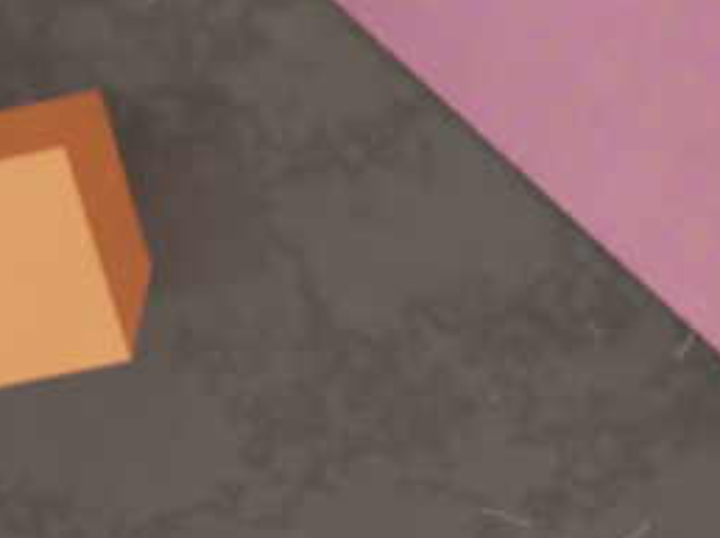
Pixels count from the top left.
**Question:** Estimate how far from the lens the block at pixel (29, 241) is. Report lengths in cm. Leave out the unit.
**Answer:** 18.3

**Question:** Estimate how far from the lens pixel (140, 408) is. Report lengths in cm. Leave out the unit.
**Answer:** 25.8

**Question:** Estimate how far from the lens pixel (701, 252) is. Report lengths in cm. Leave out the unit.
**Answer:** 94.2

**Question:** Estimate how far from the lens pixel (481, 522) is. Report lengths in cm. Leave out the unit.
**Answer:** 28.7

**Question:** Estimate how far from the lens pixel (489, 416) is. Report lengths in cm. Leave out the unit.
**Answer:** 27.2

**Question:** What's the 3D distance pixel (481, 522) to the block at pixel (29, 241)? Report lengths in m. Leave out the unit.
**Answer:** 0.168

